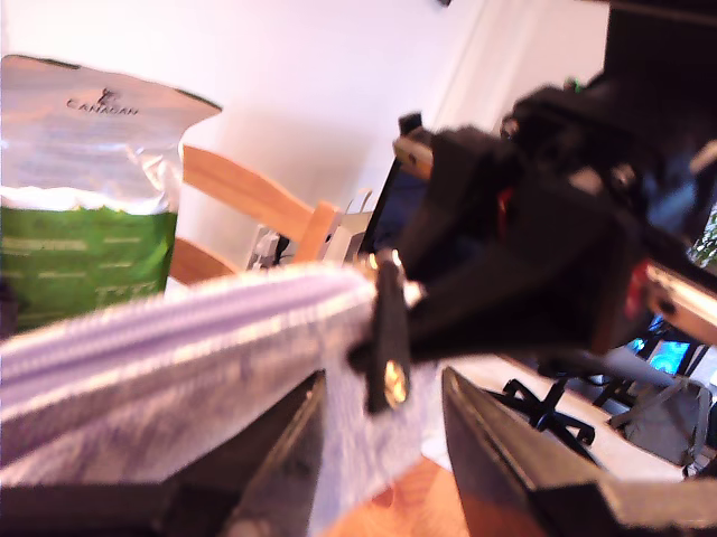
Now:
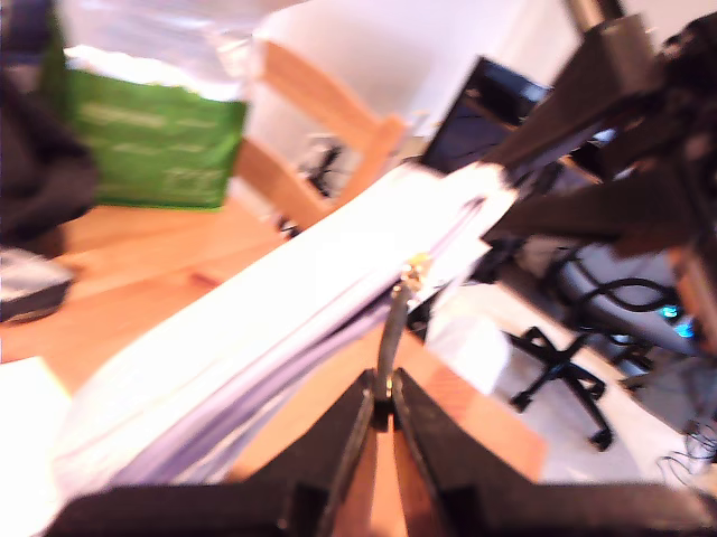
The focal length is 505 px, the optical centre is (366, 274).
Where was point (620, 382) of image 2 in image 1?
[607, 423]
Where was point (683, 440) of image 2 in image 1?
[682, 472]
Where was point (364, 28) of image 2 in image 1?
[297, 123]
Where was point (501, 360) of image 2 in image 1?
hidden
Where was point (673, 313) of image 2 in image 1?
[642, 346]
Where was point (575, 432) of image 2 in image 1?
hidden
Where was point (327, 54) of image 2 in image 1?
[264, 150]
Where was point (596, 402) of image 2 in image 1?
[588, 447]
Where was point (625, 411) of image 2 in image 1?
[618, 452]
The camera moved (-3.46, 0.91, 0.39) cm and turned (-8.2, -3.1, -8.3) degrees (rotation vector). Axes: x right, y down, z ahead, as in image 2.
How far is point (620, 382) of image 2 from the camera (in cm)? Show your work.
Match in image 1: (607, 423)
Lens distortion: small
With the camera's turn undone = (607, 423) rotated by (8.2, 3.1, 8.3) degrees = (613, 385)
Disparity in x = 613 - 620 = -7 px, too small to triangulate
Depth by eye ≈ 276.0 cm
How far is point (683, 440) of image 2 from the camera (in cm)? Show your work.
Match in image 1: (682, 472)
Lens distortion: small
With the camera's turn undone = (682, 472) rotated by (8.2, 3.1, 8.3) degrees = (677, 442)
Disparity in x = 677 - 683 = -6 px, too small to triangulate
Depth by eye ≈ 253.3 cm
